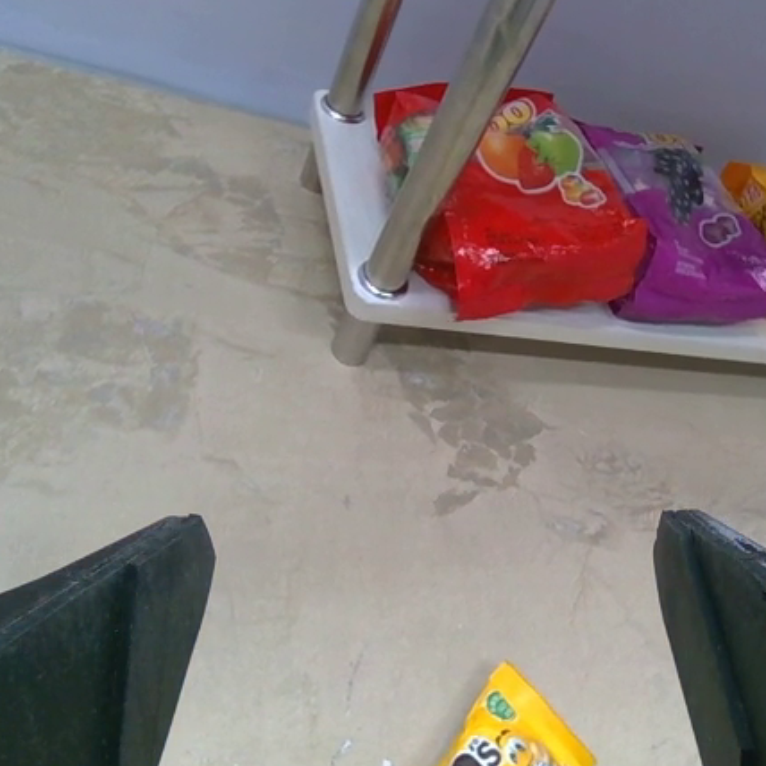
Operator: my fingertips and the yellow packet at (518, 754), less than 20 cm apart? Return JSON.
Robot: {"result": false}
